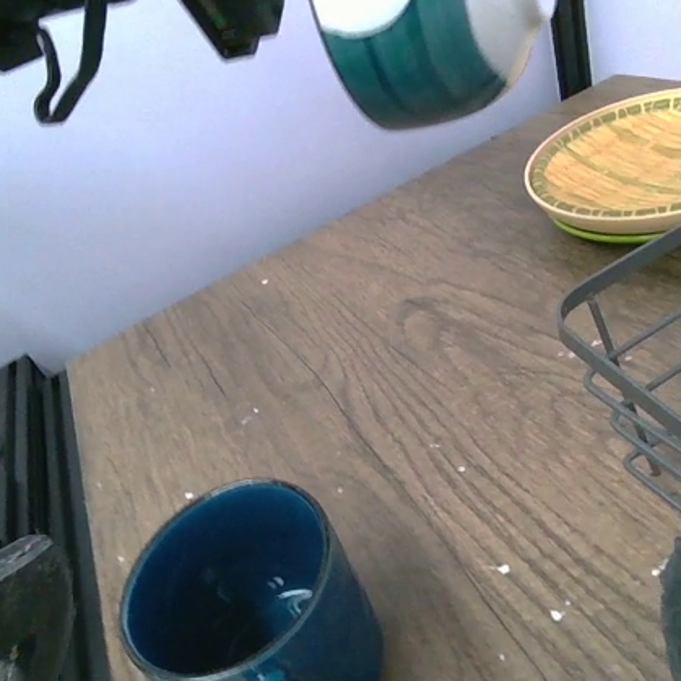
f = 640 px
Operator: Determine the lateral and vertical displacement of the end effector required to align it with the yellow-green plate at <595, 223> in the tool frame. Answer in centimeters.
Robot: Move the gripper 16.4 centimetres to the right and 3.8 centimetres down.
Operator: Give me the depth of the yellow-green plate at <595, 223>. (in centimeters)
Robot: 44.9 centimetres from the camera.
